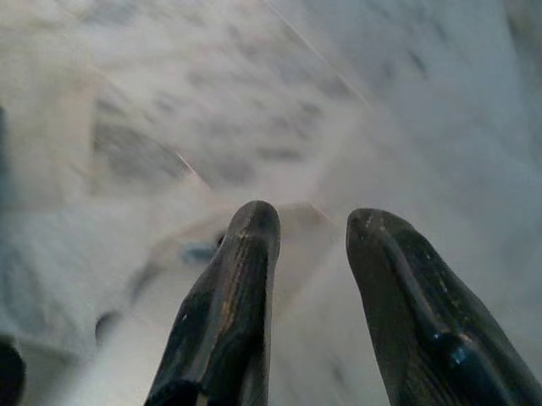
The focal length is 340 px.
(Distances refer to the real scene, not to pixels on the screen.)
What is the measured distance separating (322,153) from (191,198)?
257 millimetres

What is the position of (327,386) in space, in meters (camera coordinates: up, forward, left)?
(-0.339, 0.620, -0.100)

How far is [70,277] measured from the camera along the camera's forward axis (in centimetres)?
62.9

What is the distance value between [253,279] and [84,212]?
2.214 feet

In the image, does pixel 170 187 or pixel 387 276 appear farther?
pixel 170 187

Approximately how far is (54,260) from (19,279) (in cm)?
7.5

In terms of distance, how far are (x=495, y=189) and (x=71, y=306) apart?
3.107 feet

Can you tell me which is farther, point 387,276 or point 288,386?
point 288,386

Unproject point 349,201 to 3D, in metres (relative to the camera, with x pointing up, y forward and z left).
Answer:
(-0.003, 0.640, -0.144)

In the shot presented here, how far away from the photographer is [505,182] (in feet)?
2.68

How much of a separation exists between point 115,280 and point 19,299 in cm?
18.3

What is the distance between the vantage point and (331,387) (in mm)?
619

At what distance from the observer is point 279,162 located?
2.095ft

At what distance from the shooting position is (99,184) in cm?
64.2

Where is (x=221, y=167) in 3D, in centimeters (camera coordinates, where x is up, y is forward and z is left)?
(6.1, 63.8, 9.5)

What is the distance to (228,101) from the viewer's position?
64.3 cm

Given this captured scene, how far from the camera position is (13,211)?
0.66m

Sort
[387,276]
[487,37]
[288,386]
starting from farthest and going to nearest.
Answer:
1. [487,37]
2. [288,386]
3. [387,276]

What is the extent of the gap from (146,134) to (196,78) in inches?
5.58

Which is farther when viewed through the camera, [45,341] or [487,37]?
[487,37]

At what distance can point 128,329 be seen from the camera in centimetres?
62.2

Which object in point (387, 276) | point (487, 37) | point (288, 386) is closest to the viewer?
point (387, 276)

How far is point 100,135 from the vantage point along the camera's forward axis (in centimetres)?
64.9
